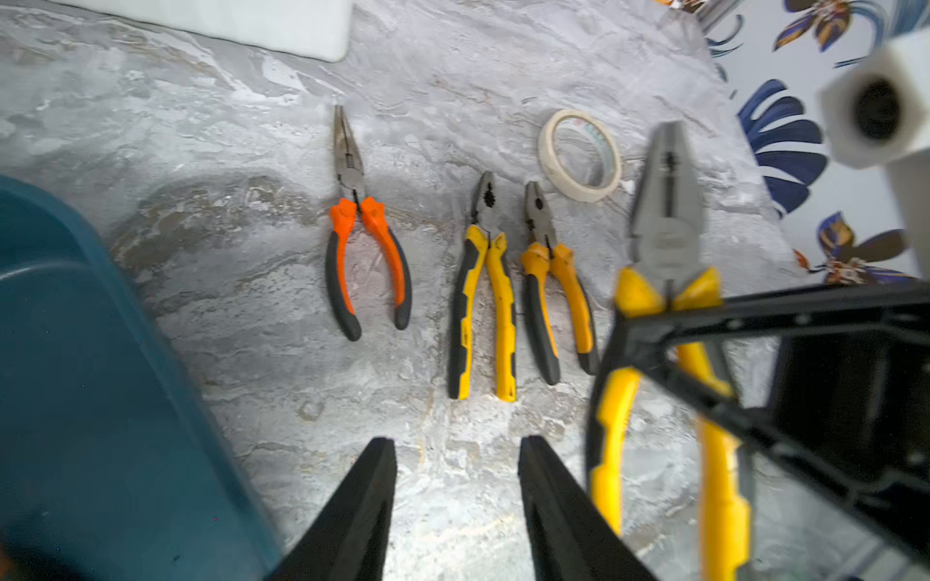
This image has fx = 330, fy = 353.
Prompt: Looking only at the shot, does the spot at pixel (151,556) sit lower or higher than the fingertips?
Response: lower

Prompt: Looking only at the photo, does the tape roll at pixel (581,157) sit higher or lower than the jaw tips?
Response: higher

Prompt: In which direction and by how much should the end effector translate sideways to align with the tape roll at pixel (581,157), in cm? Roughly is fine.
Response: 13 to the right

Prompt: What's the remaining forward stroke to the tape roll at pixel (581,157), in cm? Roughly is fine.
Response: 31

